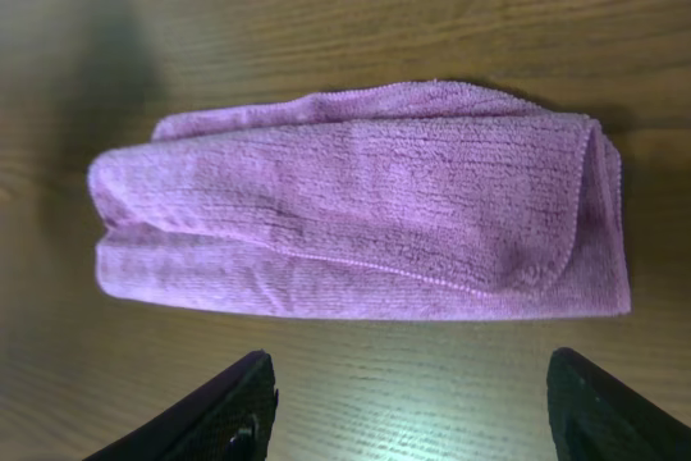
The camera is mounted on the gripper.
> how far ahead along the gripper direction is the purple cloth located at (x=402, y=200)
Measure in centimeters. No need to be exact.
11
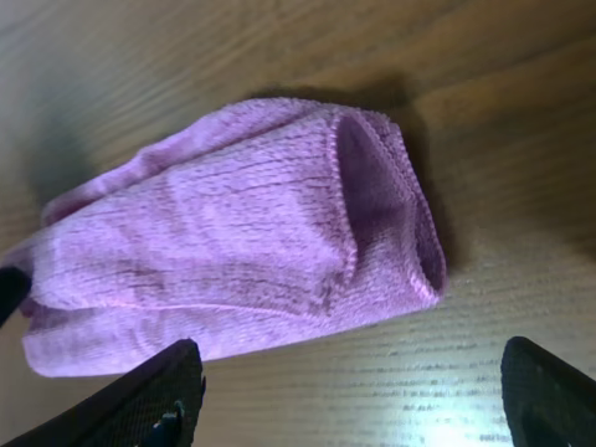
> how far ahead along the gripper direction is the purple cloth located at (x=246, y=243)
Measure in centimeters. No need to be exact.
8
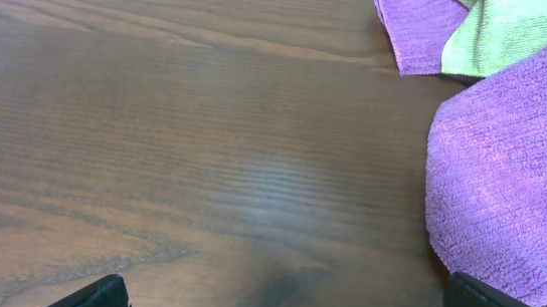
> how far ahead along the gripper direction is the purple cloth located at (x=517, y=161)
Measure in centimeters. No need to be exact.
13
